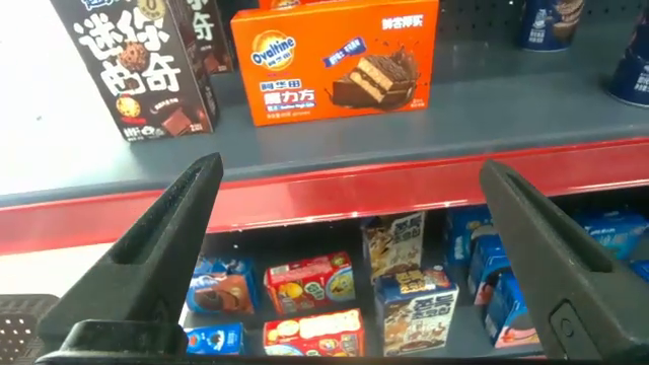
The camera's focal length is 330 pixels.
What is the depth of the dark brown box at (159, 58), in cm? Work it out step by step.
True size ≈ 9.5 cm
Edge pixels: (93, 75), (198, 49)
Size in pixels = sqrt((198 - 93)^2 + (75 - 49)^2) = 108 px
Depth = focal length * true size / size in pixels = 330 * 9.5 / 108 = 29.0 cm
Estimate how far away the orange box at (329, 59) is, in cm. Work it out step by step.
True size ≈ 17.4 cm
Edge pixels: (241, 69), (434, 49)
Size in pixels = sqrt((434 - 241)^2 + (69 - 49)^2) = 194 px
Depth = focal length * true size / size in pixels = 330 * 17.4 / 194 = 29.6 cm
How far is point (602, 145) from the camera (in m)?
0.278
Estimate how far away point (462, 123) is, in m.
0.312
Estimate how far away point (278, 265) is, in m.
0.665
